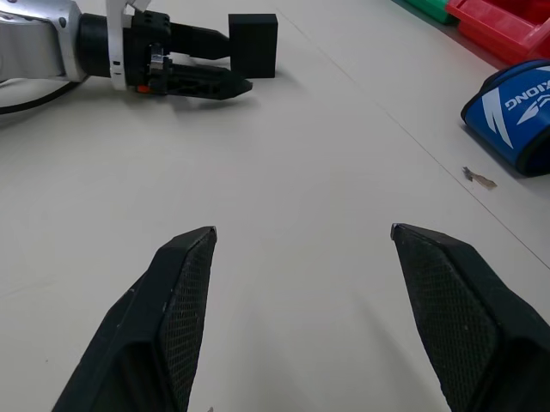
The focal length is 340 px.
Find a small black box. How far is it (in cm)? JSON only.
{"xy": [253, 32], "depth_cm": 29.8}
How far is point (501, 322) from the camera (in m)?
0.058
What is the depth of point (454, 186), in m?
0.255
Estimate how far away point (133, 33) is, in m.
0.255
